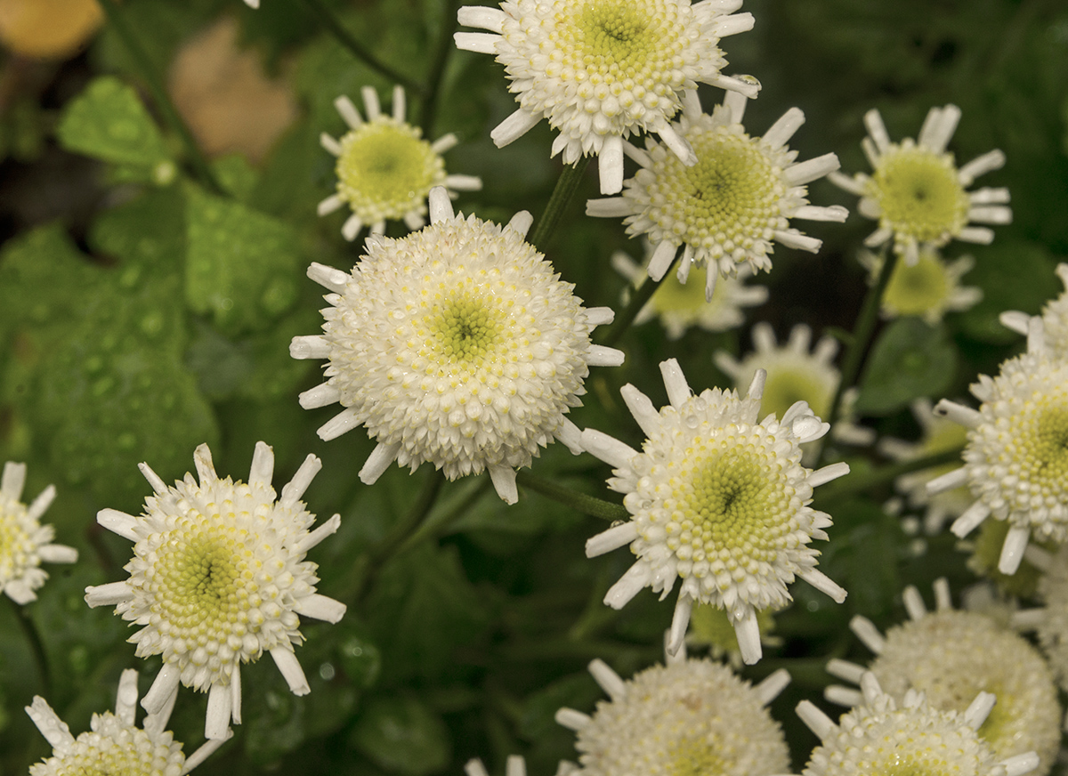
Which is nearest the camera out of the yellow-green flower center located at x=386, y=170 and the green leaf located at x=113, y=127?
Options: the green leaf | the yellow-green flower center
the yellow-green flower center
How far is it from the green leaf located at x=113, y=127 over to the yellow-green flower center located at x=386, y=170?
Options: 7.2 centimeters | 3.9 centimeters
3.9 centimeters
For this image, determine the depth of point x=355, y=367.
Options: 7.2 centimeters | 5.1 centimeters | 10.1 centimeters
7.2 centimeters
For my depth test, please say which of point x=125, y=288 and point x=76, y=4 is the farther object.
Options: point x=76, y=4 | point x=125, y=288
point x=76, y=4
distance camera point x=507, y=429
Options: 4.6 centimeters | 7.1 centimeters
7.1 centimeters
